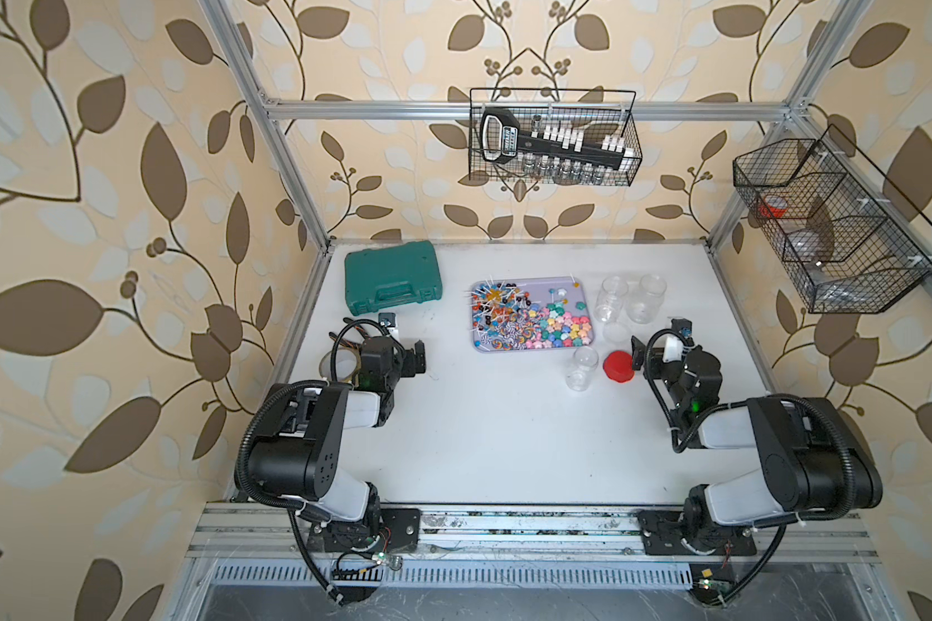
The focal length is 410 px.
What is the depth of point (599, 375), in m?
0.950
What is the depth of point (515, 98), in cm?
92.7
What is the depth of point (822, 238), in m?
0.803
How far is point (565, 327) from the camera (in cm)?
102.6
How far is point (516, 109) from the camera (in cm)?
92.1
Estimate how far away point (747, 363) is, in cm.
98.4
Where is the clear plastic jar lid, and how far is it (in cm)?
(614, 333), 104.0 cm
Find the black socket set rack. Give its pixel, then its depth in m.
(501, 138), 0.873 m
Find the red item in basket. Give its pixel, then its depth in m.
(777, 212), 0.833 m
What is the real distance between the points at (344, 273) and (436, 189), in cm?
33.7
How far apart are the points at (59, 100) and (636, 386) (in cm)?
108.5
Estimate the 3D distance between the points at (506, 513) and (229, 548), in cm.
50.3
